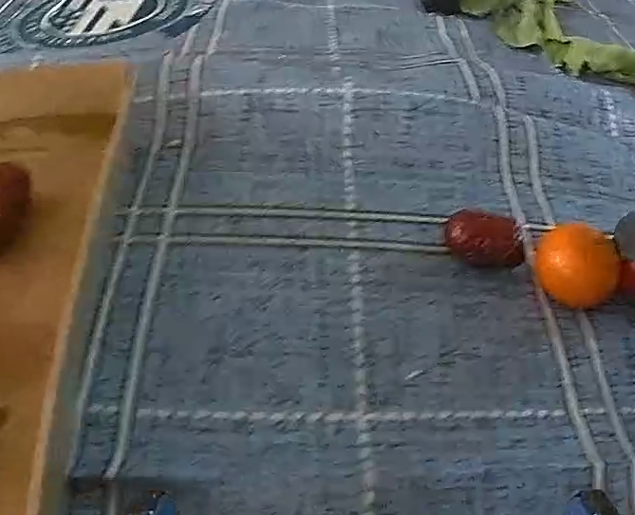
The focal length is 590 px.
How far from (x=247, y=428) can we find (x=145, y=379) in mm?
36

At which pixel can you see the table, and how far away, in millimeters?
(375,420), 167 millimeters

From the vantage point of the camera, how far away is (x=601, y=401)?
0.177 meters

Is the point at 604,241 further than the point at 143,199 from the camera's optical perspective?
No

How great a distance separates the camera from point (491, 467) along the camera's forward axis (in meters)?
0.158

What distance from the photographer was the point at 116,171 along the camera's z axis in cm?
19.3

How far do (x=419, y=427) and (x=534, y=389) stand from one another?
0.144 ft

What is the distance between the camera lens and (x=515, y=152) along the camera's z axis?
0.845 feet

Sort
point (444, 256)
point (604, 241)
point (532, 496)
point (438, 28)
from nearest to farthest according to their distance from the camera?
point (532, 496)
point (604, 241)
point (444, 256)
point (438, 28)

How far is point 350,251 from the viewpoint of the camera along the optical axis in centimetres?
21.5

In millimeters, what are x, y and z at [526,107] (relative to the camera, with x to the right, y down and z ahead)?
(109, -83, 292)

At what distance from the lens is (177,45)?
0.321 meters

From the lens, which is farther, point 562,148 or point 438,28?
point 438,28

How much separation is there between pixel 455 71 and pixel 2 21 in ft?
1.004

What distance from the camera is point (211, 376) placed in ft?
0.570

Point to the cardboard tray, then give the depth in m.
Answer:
[71, 308], 0.139 m

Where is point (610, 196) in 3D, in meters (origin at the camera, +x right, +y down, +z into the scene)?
(0.139, -0.033, 0.254)

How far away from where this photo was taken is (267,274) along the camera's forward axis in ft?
0.671

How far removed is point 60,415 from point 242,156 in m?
0.149
